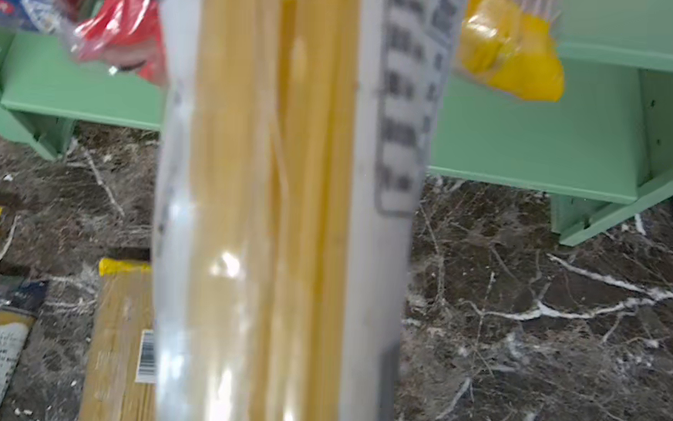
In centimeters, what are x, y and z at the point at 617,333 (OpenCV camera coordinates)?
(23.4, 9.3, 49.2)

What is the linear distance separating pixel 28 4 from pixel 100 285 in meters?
0.297

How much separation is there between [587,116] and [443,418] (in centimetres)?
25.1

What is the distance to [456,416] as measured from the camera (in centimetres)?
46.3

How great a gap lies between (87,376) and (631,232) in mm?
494

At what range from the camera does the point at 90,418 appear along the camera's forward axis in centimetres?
40.8

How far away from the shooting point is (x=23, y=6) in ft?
0.671

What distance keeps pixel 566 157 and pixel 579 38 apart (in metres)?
0.164

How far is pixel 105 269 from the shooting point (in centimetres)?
44.8

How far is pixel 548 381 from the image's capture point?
18.76 inches

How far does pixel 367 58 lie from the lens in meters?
0.051

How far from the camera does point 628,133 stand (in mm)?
405

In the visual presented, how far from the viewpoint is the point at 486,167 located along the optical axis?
1.287ft

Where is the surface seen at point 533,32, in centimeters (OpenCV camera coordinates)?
(7.5, -6.6, 20.7)

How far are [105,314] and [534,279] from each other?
0.376 m

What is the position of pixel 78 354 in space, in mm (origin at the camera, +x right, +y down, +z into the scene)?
(-227, 117, 446)

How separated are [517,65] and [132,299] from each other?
356 millimetres

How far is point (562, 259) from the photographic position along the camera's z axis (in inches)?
19.95
